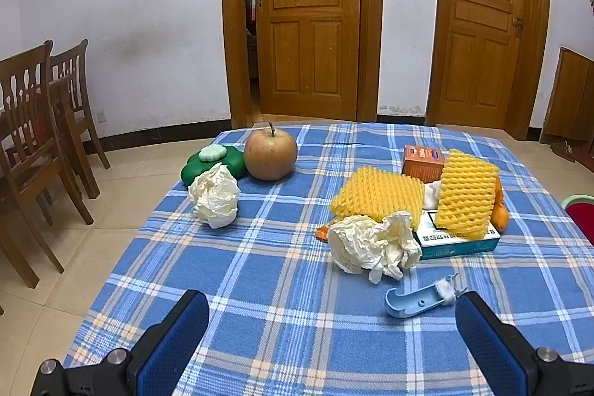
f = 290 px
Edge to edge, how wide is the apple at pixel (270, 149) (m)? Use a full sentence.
The apple at pixel (270, 149) is roughly 0.066 m across.
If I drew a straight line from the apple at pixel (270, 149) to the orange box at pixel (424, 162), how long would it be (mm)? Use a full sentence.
A straight line from the apple at pixel (270, 149) to the orange box at pixel (424, 162) would be 181 mm long.
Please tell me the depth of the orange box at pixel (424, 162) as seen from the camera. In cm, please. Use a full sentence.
Seen from the camera, the orange box at pixel (424, 162) lies at a depth of 32.9 cm.
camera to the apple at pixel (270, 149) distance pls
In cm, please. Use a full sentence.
From where the picture was taken, the apple at pixel (270, 149) is about 33.7 cm away.
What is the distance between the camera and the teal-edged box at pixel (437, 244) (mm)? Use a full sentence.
The depth of the teal-edged box at pixel (437, 244) is 251 mm.
